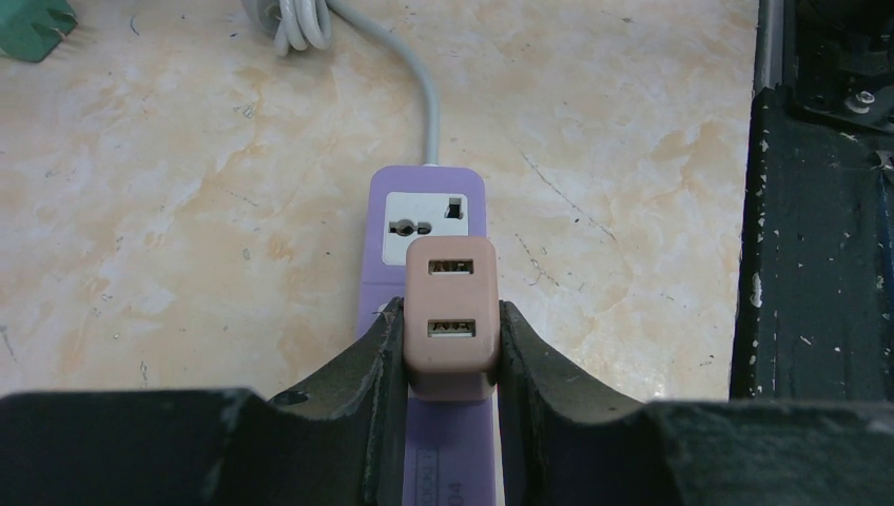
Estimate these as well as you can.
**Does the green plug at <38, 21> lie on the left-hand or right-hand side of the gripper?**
left

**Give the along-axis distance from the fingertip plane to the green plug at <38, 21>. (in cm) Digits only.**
17.0

